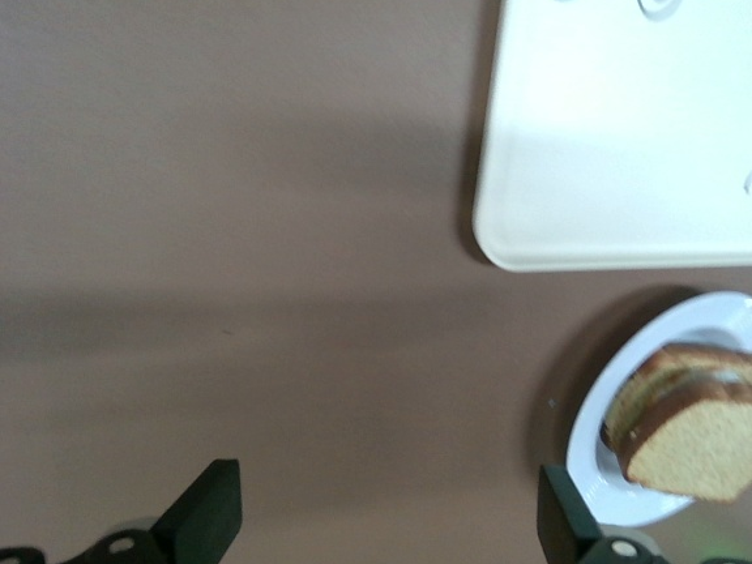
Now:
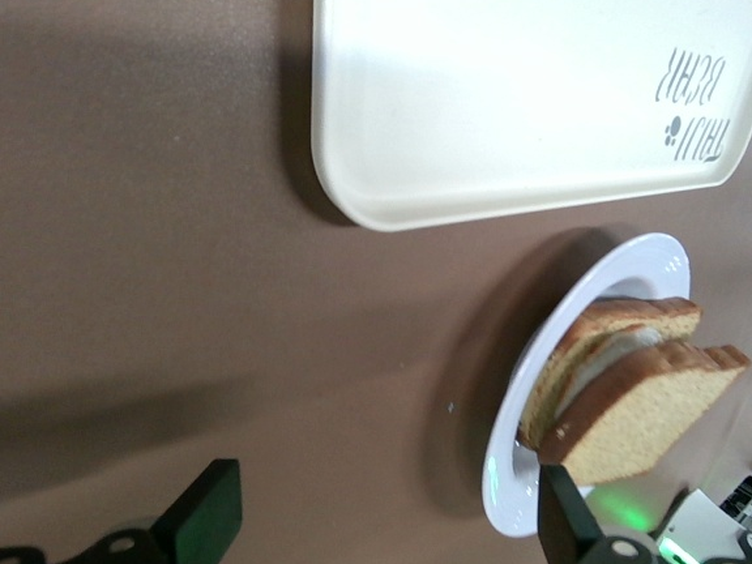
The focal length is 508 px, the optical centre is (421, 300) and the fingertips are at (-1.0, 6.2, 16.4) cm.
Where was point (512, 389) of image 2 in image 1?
[592, 394]
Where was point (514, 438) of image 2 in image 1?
[598, 436]
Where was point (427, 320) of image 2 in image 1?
[537, 335]
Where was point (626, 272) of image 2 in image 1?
[708, 321]
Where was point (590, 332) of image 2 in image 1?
[669, 364]
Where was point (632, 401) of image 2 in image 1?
[693, 418]
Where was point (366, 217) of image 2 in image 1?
[499, 260]
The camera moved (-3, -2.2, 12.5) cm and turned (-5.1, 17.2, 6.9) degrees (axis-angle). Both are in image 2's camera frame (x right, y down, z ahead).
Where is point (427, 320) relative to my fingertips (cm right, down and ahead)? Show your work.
Same point in image 1: (537, 335)
Lens distortion: small
With the camera's turn undone = (537, 335) rotated by (5.1, -17.2, -6.9) degrees = (383, 284)
Shift in x = 383 - 427 = -44 px
Pixels from centre = 383 - 421 = -38 px
Depth = (focal length × move right - pixels from centre × move ahead) / shift = (508 × (-3) - (-38) × 12.5) / (-44) = (-1524 - (-475)) / (-44) = -1049 / (-44) = 23.8 cm
Right of the camera = (x - centre x) × depth / focal length = (427 - 421) × 23.8 / 508 = 0.3 cm
Down from the camera = (y - centre y) × depth / focal length = (320 - 300) × 23.8 / 508 = 0.9 cm
From the fingertips = (right, down, depth) - fingertips = (0.3, 0.9, 23.8) - (-1.0, 6.2, 16.4) = (1.3, -5.3, 7.4) cm
Is that point where the fingertips would close? no
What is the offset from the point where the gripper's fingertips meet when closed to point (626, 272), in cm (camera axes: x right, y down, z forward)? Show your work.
Same point in image 1: (708, 321)
Lens distortion: small
With the camera's turn undone = (708, 321) rotated by (5.1, -17.2, -6.9) degrees = (530, 253)
Shift in x = 530 - 626 = -96 px
Pixels from centre = 530 - 421 = 109 px
Depth = (focal length × move right - pixels from centre × move ahead) / shift = (508 × (-3) - 109 × 12.5) / (-96) = (-1524 - 1362.5) / (-96) = -2886.5 / (-96) = 30.1 cm
Right of the camera = (x - centre x) × depth / focal length = (626 - 421) × 30.1 / 508 = 12.1 cm
Down from the camera = (y - centre y) × depth / focal length = (272 - 300) × 30.1 / 508 = -1.7 cm
From the fingertips = (right, down, depth) - fingertips = (12.1, -1.7, 30.1) - (-1.0, 6.2, 16.4) = (13.1, -7.9, 13.7) cm
Is that point where the fingertips would close? no
